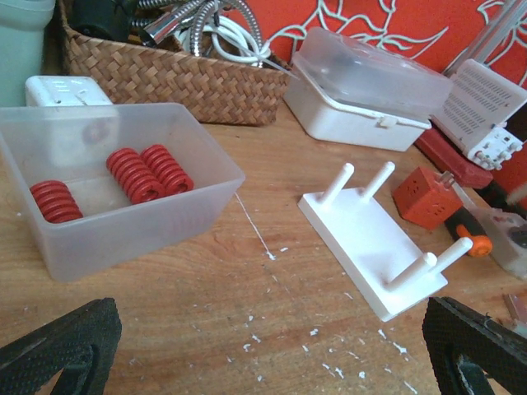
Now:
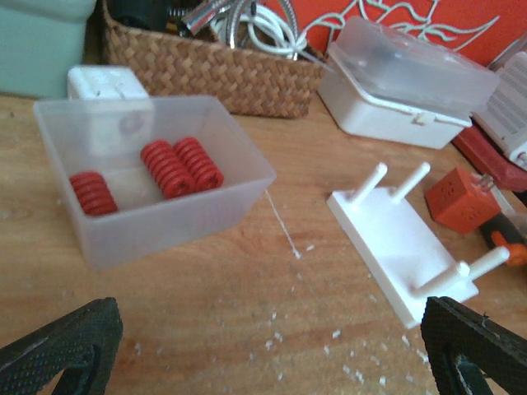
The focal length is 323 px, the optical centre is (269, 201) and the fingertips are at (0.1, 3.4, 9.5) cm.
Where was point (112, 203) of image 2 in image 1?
[77, 211]
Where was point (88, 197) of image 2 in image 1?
[50, 206]
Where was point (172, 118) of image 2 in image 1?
[138, 125]
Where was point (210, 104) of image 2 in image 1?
[177, 111]
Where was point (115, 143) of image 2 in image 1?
[79, 152]
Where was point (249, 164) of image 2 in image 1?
[218, 168]
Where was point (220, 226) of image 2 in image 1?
[191, 231]
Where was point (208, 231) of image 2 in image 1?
[180, 237]
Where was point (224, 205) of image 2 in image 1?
[195, 208]
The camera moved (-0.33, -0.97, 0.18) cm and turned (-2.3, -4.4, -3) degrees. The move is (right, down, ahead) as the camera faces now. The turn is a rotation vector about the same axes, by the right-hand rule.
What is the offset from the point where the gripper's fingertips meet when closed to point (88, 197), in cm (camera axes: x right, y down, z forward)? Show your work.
Match in image 1: (50, 206)
Lens distortion: small
Without the rotation = (50, 206) rotated by (2.3, 4.4, 3) degrees = (85, 183)
Shift in y = 183 − 197 = -14 px
Pixels from centre = 183 − 201 = -18 px
Depth = (focal length × move down − pixels from centre × move ahead) / shift = (323 × (-0.97) − (-18) × 0.18) / (-14) = (-313.31 − (-3.24)) / (-14) = -310.07 / (-14) = 22.1 cm
Right of the camera = (x − centre x) × depth / focal length = (88 − 269) × 22.1 / 323 = -12.4 cm
Down from the camera = (y − centre y) × depth / focal length = (197 − 201) × 22.1 / 323 = -0.3 cm
From the fingertips = (right, down, depth) − fingertips = (-12.4, -0.3, 22.1) − (0.1, 3.4, 9.5) = (-12.5, -3.7, 12.6) cm
Between the fingers? no
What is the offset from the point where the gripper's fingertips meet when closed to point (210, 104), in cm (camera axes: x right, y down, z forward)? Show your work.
Match in image 1: (177, 111)
Lens distortion: small
Without the rotation = (177, 111) rotated by (2.3, 4.4, 3) degrees = (207, 95)
Shift in y = 95 − 104 = -9 px, too small to triangulate
Depth by eye ≈ 29.7 cm
Right of the camera = (x − centre x) × depth / focal length = (210 − 269) × 29.7 / 323 = -5.4 cm
Down from the camera = (y − centre y) × depth / focal length = (104 − 201) × 29.7 / 323 = -8.9 cm
From the fingertips = (right, down, depth) − fingertips = (-5.4, -8.9, 29.7) − (0.1, 3.4, 9.5) = (-5.5, -12.3, 20.2) cm
Between the fingers? no
